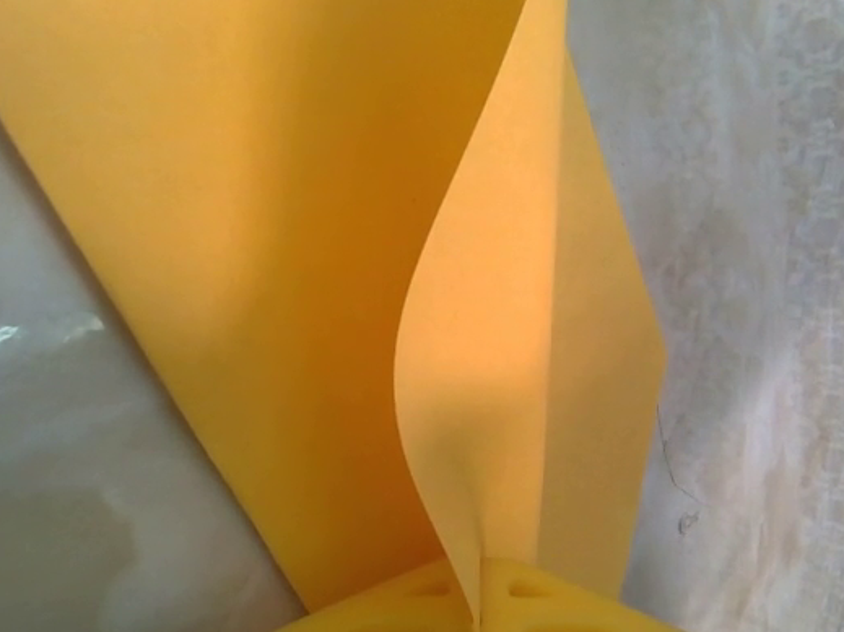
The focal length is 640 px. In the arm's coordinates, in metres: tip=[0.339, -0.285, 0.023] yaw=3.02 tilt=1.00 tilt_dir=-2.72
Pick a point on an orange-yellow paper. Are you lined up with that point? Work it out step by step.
Orange-yellow paper: pixel (308, 163)
Spot straight below the gripper: (444, 577)
Gap right in the image: about -0.026 m
Gap up in the image: about 0.057 m
Image right, in the arm's axes = (cos(yaw), sin(yaw)) = (cos(3.02), sin(3.02)) = (-0.993, 0.121)
Image up, in the arm's axes = (-sin(yaw), cos(yaw)) = (-0.121, -0.993)
Move = gap right * image right + gap up * image up = -0.026 * (-0.993, 0.121) + 0.057 * (-0.121, -0.993) = (0.019, -0.060) m
New position = tip + move = (0.339, -0.285) + (0.019, -0.060) = (0.358, -0.345) m
Length of the move = sqrt(0.019^2 + (-0.060)^2) = 0.063 m
Lined up (within 0.02 m)? 0.063 >= 0.02, so no
